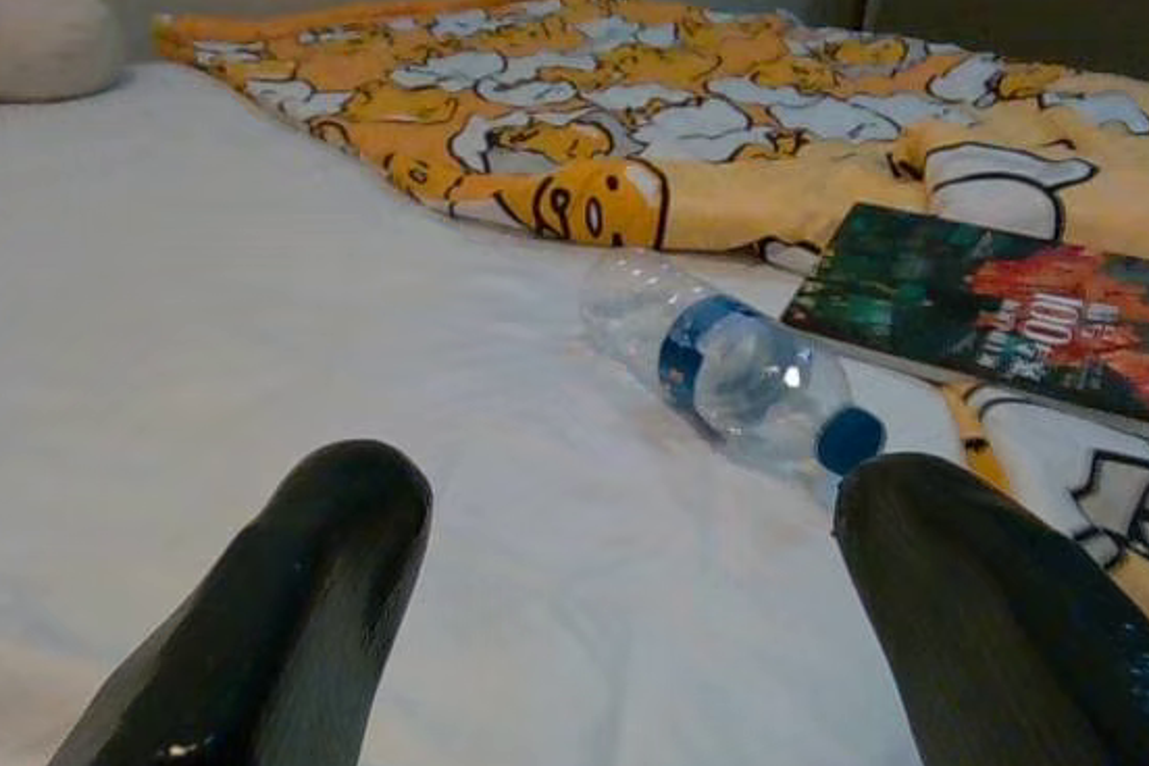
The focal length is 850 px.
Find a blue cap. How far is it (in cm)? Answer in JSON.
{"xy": [848, 438], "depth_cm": 38.2}
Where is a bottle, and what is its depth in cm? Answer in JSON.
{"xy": [729, 365], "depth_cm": 42.5}
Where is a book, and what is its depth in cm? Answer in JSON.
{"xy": [927, 296], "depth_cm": 51.7}
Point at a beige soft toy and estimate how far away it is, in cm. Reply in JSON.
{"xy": [21, 36], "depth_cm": 90.4}
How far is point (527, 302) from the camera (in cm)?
56.5
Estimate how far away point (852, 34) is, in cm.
113.4
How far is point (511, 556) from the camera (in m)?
0.375
